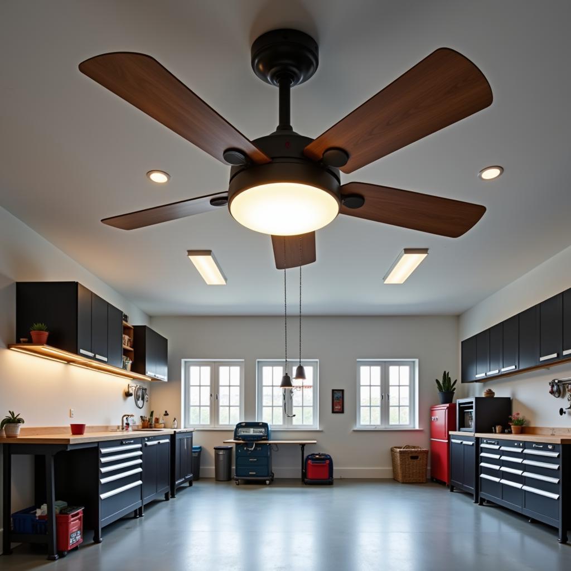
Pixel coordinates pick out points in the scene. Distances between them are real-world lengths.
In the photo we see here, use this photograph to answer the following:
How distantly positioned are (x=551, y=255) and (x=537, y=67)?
384 centimetres

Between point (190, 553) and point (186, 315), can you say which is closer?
point (190, 553)

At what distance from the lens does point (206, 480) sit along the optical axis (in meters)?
9.45

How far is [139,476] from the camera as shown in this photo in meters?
6.22

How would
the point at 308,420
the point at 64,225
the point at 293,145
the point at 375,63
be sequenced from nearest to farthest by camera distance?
the point at 293,145, the point at 375,63, the point at 64,225, the point at 308,420

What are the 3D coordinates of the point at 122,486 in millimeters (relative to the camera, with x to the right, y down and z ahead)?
(-1597, 1969, 5656)

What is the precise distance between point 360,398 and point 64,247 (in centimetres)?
585

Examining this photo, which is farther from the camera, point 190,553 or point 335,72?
point 190,553

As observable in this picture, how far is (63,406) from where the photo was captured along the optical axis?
612cm

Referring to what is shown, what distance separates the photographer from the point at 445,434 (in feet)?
28.9

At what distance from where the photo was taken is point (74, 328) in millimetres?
5340

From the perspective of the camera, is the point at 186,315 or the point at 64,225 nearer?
the point at 64,225

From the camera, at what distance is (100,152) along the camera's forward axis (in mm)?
3883

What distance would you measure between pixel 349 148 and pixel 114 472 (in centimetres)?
437

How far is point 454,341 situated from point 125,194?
23.4 ft

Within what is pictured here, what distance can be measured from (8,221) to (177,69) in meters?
2.87

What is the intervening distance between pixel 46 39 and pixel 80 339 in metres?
3.29

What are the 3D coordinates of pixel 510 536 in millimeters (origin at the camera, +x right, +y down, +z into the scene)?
(2039, 2277, 5234)

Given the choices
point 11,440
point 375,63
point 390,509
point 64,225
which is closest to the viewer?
point 375,63

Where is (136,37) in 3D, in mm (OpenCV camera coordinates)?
(-703, -1168, 2721)

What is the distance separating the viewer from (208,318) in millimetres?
10266

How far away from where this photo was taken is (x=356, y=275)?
7.28m

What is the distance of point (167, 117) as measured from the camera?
6.82 ft
